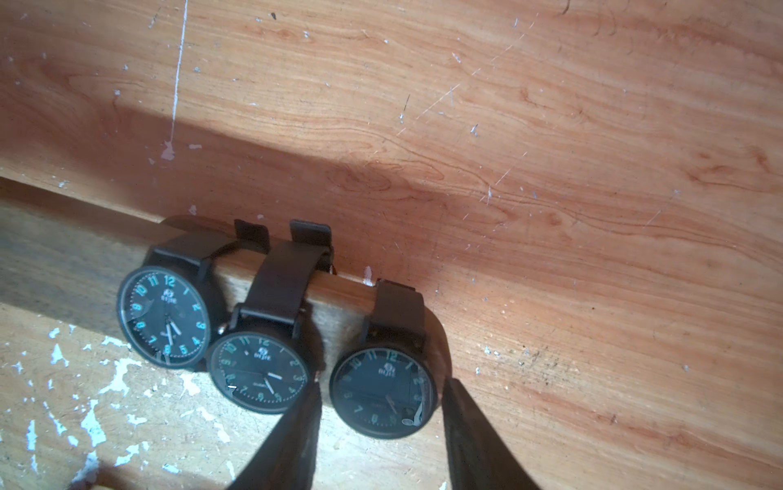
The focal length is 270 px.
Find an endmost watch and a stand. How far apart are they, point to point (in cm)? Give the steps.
Endmost watch: at (381, 390), depth ≈ 10.0 cm
Stand: at (343, 305), depth ≈ 10.6 cm
Difference in the image plane ≈ 3.1 cm
Depth difference = 10.6 − 10.0 = 0.6 cm
Straight-line distance = √(difference in the image plane² + depth difference²) = √(3.1² + 0.6²) = 3.2 cm
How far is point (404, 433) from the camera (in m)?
0.104
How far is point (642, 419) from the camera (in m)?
0.185
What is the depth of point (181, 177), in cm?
19.9
